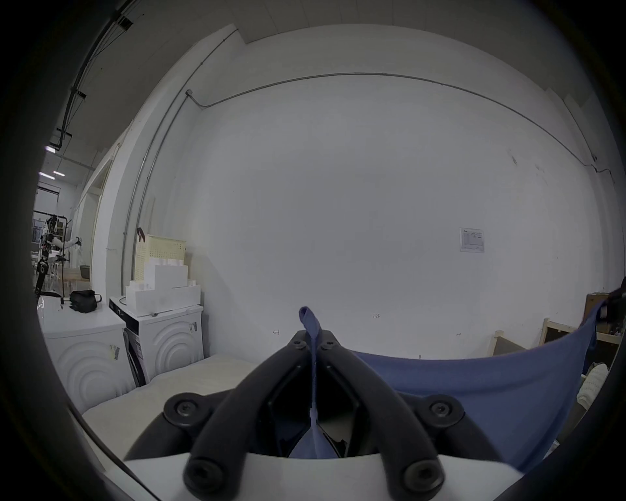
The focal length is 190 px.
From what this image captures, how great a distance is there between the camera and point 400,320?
3.346 ft

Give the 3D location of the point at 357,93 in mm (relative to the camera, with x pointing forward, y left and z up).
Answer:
(1255, -401, 1441)

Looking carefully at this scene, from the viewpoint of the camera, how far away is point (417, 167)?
1083mm

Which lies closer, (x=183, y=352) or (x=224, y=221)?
(x=183, y=352)

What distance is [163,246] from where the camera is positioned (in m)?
1.06

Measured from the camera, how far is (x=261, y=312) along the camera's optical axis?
1.23 m

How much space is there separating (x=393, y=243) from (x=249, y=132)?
1.58 meters

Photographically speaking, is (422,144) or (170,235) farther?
(170,235)

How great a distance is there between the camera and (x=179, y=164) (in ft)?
5.39

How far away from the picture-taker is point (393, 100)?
1.17 m

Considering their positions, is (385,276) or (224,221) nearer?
(385,276)

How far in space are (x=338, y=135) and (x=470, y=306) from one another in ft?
5.13

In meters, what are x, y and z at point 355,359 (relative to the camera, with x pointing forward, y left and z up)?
(0.076, -0.020, -0.051)

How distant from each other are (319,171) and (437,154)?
911 mm

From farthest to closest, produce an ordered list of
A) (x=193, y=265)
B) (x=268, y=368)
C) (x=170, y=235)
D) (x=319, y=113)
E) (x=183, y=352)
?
1. (x=170, y=235)
2. (x=193, y=265)
3. (x=319, y=113)
4. (x=183, y=352)
5. (x=268, y=368)

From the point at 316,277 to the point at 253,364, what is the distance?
761 millimetres

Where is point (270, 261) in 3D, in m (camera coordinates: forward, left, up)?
(1.249, 0.299, -0.068)

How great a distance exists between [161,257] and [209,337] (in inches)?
30.06

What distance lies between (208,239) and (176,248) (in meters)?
0.29

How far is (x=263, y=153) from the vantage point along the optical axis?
4.512 feet

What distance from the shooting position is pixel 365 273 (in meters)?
1.10

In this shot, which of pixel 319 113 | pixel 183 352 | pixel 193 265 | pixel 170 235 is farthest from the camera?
pixel 170 235

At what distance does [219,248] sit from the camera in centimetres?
136.0
